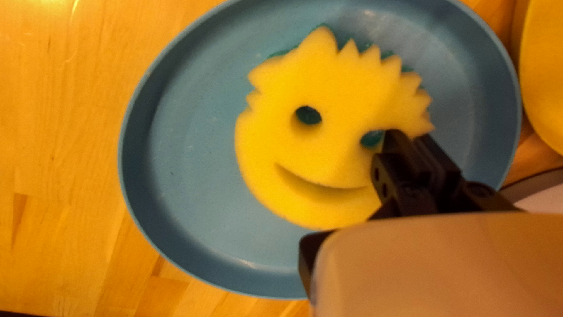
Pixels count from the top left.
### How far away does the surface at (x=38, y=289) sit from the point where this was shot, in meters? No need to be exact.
around 0.27 m

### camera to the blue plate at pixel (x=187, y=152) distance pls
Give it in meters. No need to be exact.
around 0.20 m

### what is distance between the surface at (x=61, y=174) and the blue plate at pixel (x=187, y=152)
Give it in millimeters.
around 86 mm

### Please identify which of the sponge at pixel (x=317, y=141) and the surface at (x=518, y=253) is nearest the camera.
the surface at (x=518, y=253)

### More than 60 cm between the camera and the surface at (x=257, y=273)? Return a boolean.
false

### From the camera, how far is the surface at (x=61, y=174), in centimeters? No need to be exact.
around 21 cm

